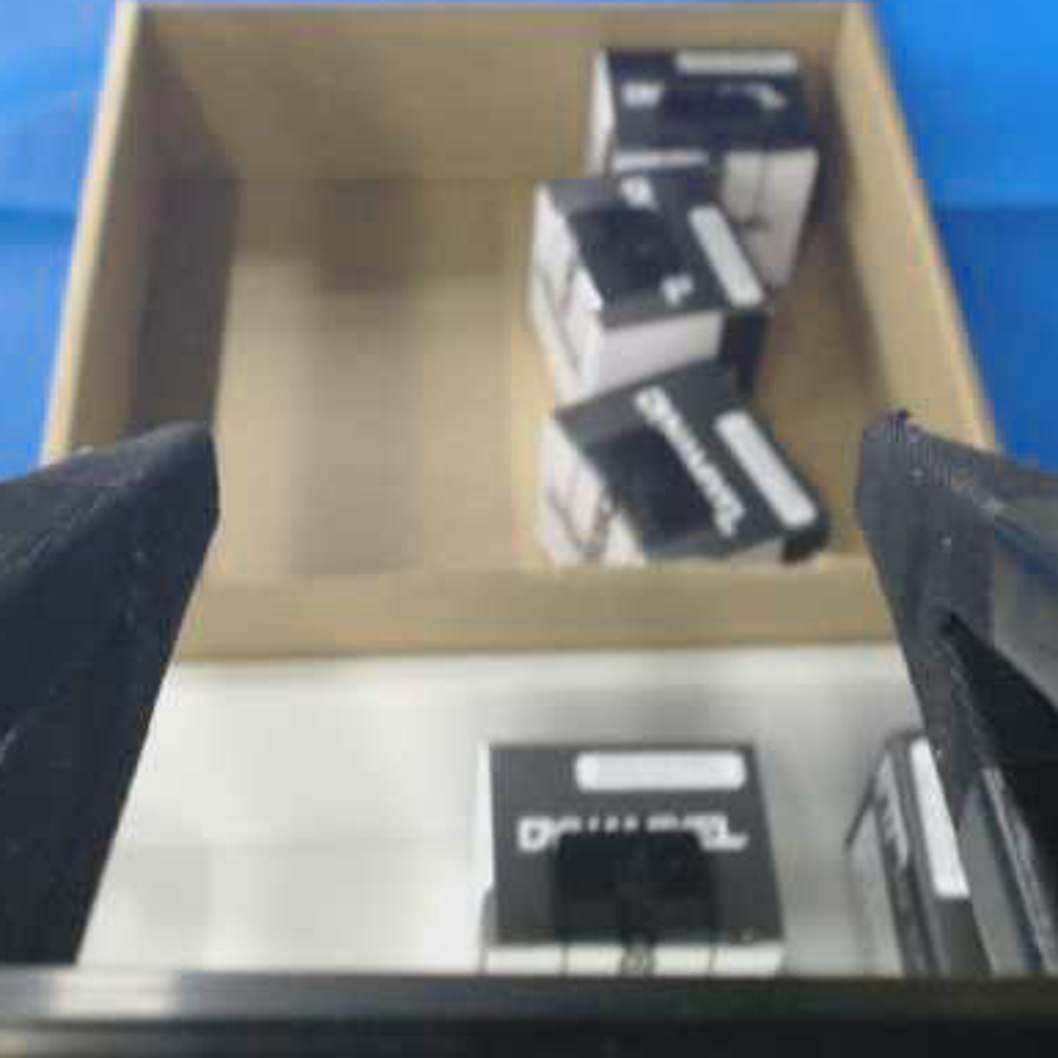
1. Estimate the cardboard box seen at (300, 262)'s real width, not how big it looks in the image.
Something like 22.1 centimeters.
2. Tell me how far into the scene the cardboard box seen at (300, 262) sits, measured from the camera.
Roughly 54.1 centimeters.
